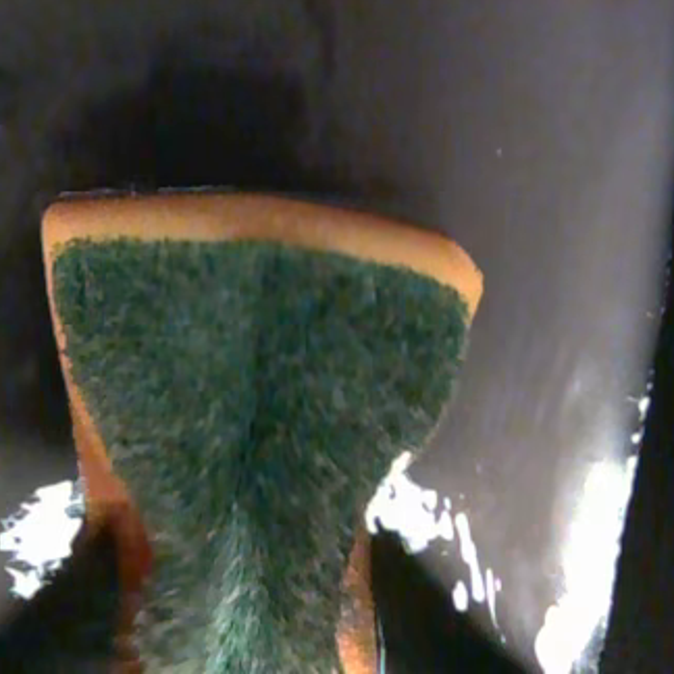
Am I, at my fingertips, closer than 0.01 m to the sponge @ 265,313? no
